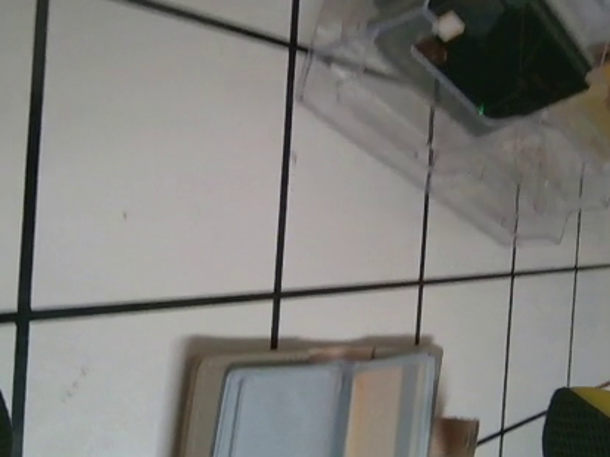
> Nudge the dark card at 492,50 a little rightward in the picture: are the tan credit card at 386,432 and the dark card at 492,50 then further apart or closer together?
further apart
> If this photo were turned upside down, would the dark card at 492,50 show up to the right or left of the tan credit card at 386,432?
left
